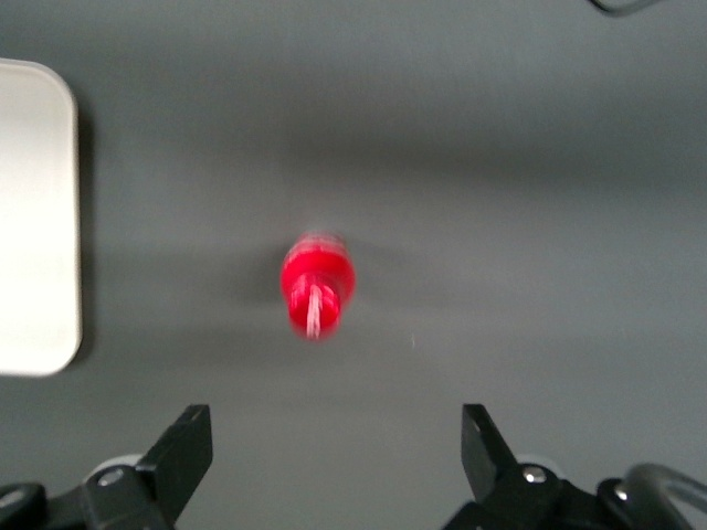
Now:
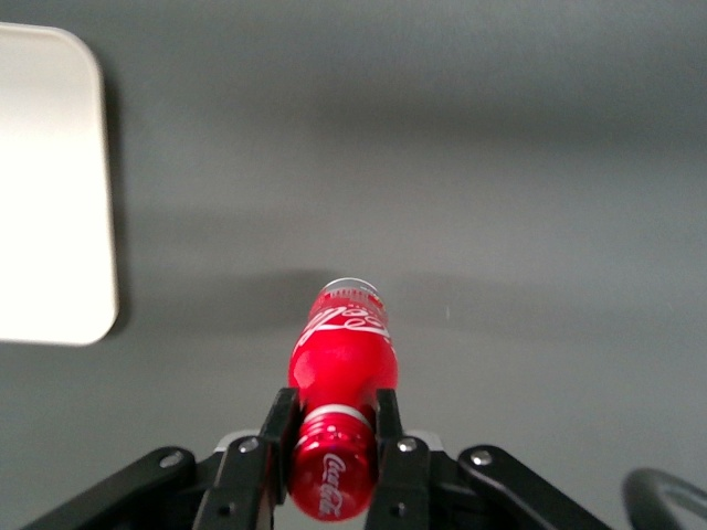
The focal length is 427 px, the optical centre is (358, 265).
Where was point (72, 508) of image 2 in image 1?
on the gripper
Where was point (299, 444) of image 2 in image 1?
moved
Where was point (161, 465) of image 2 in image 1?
on the gripper
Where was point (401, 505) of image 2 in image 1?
on the gripper
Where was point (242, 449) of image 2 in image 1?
on the gripper
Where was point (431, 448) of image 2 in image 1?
on the gripper
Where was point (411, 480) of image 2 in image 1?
on the gripper
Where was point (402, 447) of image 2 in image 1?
on the gripper
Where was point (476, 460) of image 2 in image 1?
on the gripper
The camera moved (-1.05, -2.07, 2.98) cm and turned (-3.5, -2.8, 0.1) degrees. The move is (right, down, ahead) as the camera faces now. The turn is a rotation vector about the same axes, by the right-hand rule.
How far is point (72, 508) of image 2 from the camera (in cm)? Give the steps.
In image 1: it moves with the camera, so can't triangulate
Depth ~ 8.6 cm
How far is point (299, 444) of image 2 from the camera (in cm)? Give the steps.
In image 1: it moved, so can't triangulate
Depth ~ 12.3 cm
